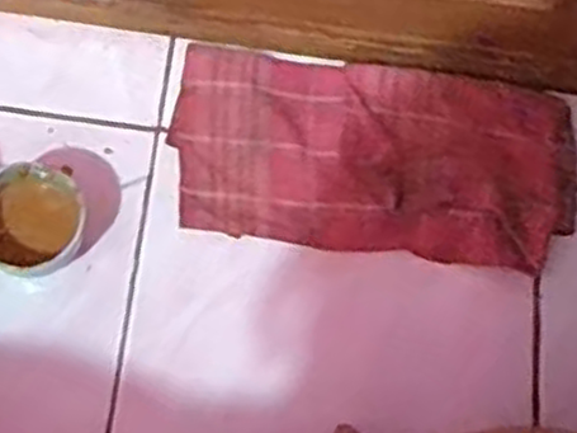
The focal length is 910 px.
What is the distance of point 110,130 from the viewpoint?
741 millimetres

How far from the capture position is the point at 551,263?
0.760 meters

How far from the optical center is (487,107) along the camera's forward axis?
73.9cm

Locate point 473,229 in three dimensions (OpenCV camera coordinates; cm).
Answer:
(13.8, 0.9, 71.8)

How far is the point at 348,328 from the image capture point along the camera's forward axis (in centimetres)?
69.9

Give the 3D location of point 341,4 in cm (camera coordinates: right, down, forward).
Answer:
(4.3, -17.5, 75.4)

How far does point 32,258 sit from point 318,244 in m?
0.221

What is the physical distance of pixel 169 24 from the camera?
0.751 m

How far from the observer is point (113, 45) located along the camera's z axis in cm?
75.9

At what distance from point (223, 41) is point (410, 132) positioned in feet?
0.565

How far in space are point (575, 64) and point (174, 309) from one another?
0.373 meters

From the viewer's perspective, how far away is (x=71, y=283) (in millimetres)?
689

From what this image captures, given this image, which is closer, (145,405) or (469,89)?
(145,405)

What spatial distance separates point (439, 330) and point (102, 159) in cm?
29.4

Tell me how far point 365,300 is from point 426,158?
12.3cm

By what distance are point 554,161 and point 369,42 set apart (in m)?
0.173

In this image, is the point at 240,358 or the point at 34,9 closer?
the point at 240,358

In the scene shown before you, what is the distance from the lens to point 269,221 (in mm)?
720

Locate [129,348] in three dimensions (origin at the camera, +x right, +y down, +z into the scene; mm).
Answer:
(-120, 99, 684)

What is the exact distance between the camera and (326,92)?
0.751 meters
